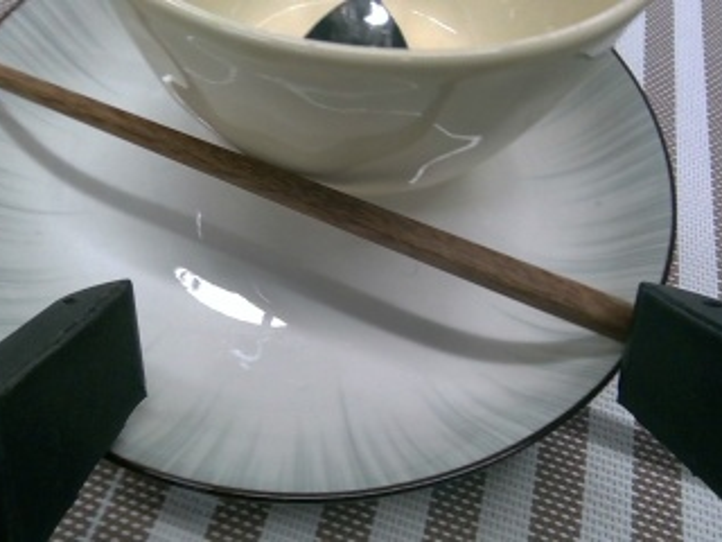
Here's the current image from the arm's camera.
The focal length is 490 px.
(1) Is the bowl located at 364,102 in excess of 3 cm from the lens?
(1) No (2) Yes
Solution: 2
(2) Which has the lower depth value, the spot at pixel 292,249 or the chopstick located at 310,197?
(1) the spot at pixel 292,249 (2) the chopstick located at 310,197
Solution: 2
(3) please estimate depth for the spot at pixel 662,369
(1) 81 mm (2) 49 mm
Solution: 1
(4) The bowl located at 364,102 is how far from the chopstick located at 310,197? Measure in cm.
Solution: 3.2 cm
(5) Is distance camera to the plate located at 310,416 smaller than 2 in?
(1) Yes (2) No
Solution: 2
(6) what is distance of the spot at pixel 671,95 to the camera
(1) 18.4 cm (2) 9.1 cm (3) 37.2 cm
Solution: 1
